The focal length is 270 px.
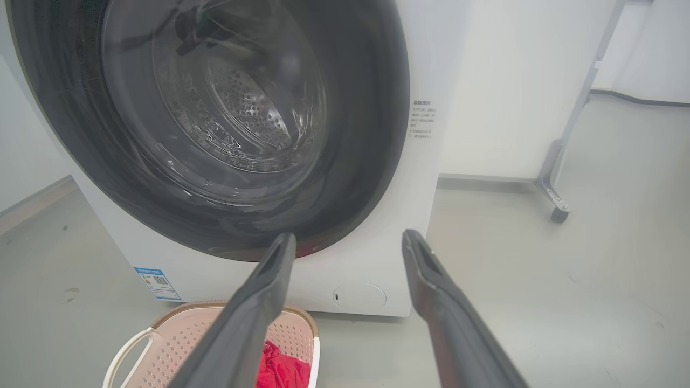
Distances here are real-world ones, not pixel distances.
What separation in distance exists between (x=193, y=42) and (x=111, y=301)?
2.106ft

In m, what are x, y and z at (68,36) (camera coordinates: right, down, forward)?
(-0.297, -0.192, 0.261)

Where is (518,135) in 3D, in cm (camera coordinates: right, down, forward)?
(54.3, -24.6, 80.4)

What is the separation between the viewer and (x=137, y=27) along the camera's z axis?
0.973 feet

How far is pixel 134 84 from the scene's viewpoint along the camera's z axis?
33.8 centimetres

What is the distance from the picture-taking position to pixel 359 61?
0.25m

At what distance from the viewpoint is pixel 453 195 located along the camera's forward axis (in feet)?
3.14

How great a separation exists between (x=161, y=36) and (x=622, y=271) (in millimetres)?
948

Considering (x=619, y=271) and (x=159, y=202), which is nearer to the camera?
(x=159, y=202)

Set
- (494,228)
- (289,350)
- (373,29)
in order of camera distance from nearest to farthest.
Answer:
(373,29) < (289,350) < (494,228)

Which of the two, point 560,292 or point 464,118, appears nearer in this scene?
point 560,292

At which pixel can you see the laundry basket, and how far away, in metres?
(184, 329), 0.481 metres

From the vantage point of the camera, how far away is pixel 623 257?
580 millimetres

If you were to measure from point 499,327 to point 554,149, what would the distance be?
64.0cm

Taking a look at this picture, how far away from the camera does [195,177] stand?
430 millimetres

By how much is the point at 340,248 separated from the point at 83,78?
403 millimetres

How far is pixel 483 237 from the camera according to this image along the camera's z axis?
0.75 m

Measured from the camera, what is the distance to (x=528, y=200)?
32.72 inches
